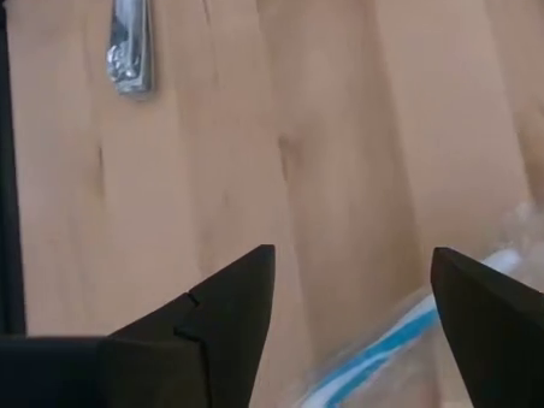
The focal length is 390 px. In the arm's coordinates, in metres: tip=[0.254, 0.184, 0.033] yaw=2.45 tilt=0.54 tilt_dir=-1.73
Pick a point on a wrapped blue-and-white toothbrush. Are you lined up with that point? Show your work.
Wrapped blue-and-white toothbrush: at (406, 341)
Spot straight below the gripper: (384, 252)
Error right in the picture ~ 0.008 m
Error up in the picture ~ -0.032 m
Picture right, in the arm's axes = (cos(yaw), sin(yaw)) = (cos(2.45), sin(2.45)) = (-0.770, 0.638)
Picture up, in the arm's axes = (-sin(yaw), cos(yaw)) = (-0.638, -0.770)
Move = error right * picture right + error up * picture up = 0.008 * (-0.770, 0.638) + (-0.032) * (-0.638, -0.770) = (0.014, 0.030) m
New position = tip + move = (0.254, 0.184) + (0.014, 0.030) = (0.268, 0.214) m
Distance to move = sqrt(0.014**2 + 0.030**2) = 0.033 m
Lined up (within 0.02 m)? 0.033 >= 0.02, so no
